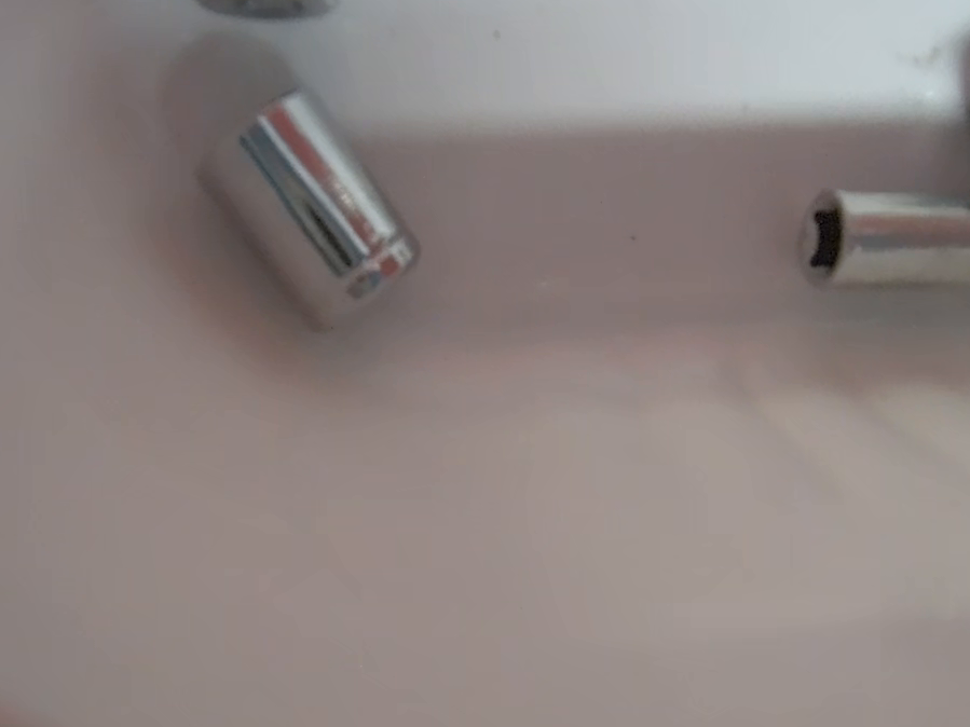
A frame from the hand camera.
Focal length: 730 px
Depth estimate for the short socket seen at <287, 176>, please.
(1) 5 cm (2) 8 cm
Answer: (2) 8 cm
